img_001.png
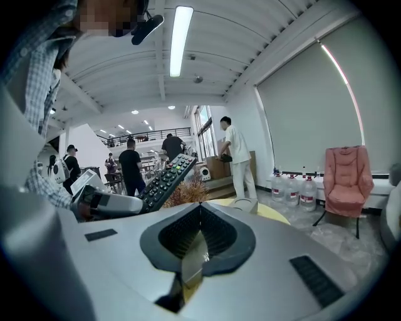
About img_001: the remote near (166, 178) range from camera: 0.16 m
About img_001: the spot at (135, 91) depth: 1.79 m
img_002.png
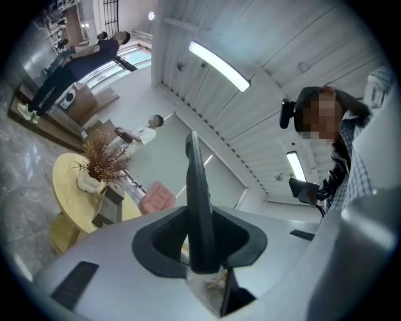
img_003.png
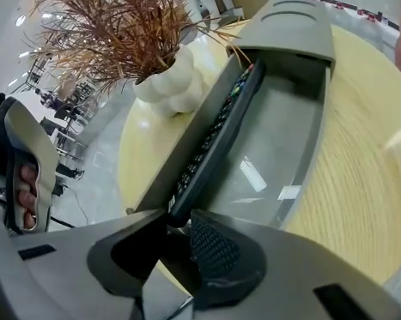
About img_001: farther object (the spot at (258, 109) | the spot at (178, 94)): the spot at (178, 94)
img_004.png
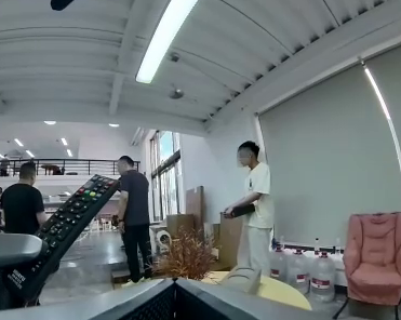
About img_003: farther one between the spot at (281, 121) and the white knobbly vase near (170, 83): the white knobbly vase near (170, 83)
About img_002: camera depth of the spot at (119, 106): 1.95 m
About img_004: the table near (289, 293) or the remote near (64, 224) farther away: the table
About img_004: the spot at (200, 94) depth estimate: 2.79 m
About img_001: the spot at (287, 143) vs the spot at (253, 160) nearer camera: the spot at (287, 143)
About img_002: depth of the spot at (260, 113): 1.48 m
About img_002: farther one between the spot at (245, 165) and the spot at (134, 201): the spot at (245, 165)
